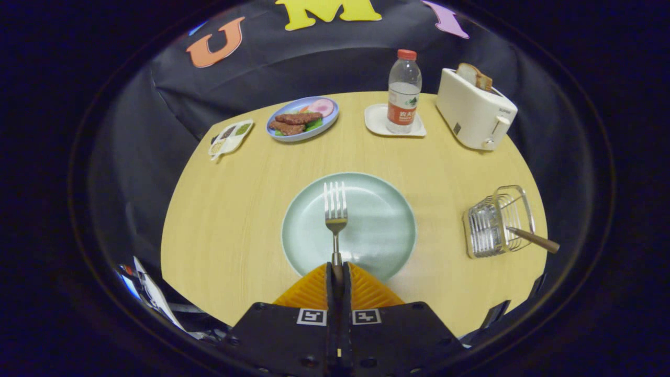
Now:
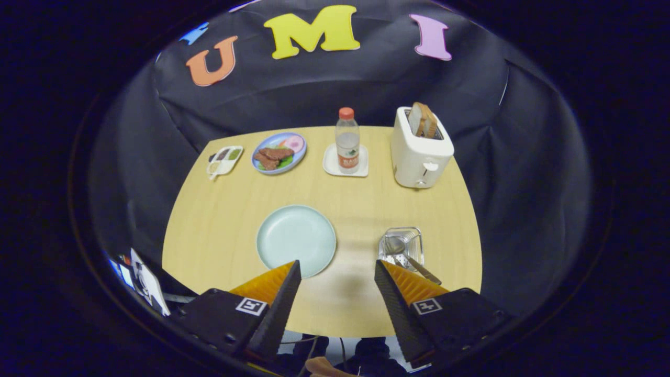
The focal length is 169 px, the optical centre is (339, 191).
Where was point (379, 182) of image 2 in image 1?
[441, 143]
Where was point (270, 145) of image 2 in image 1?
[290, 112]
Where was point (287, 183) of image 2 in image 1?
[320, 149]
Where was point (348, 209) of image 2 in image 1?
[415, 175]
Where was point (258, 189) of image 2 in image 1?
[278, 162]
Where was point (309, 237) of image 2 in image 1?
[370, 220]
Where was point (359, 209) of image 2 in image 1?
[429, 175]
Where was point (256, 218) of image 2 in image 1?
[278, 199]
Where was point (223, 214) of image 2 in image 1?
[228, 201]
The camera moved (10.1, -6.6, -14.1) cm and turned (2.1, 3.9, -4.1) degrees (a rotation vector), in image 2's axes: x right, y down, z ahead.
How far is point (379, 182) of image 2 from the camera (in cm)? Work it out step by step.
Match in image 1: (441, 143)
Lens distortion: too large to triangulate
Estimated depth ~ 48.2 cm
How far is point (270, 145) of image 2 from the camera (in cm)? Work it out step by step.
Match in image 1: (290, 112)
Lens distortion: too large to triangulate
Estimated depth ~ 56.8 cm
